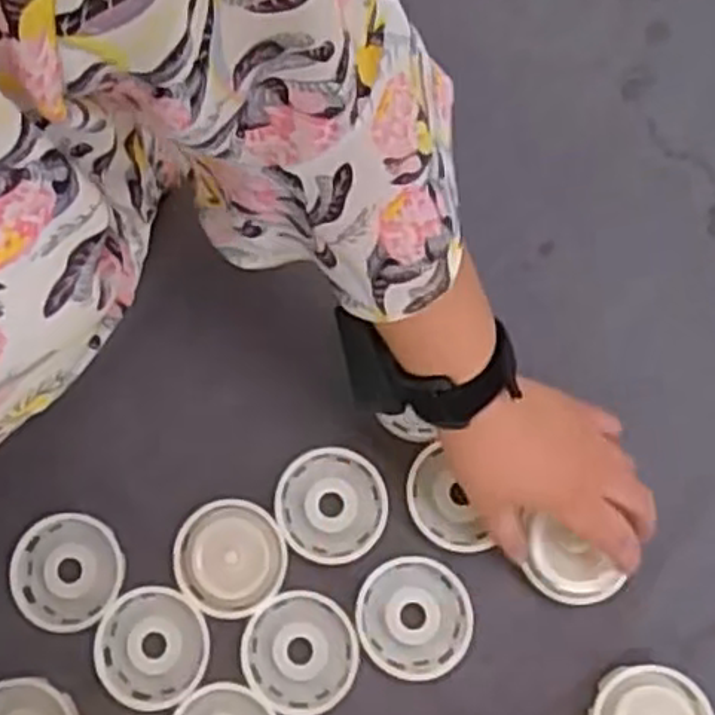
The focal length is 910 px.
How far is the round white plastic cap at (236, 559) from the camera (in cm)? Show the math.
Edge pixels: (229, 499), (229, 619)
Physical span ≈ 7.3 cm
Apparent span = 619 - 499 = 120 px
Depth = focal length · physical span / apparent span = 910 · 7.3 / 120 = 55.4 cm
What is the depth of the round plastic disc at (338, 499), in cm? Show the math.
Edge pixels: (330, 446), (330, 566)
Physical span ≈ 7.4 cm
Apparent span = 566 - 446 = 120 px
Depth = focal length · physical span / apparent span = 910 · 7.4 / 120 = 56.1 cm
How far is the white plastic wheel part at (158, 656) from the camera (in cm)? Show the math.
Edge pixels: (151, 585), (151, 712)
Physical span ≈ 7.6 cm
Apparent span = 712 - 585 = 127 px
Depth = focal length · physical span / apparent span = 910 · 7.6 / 127 = 54.5 cm
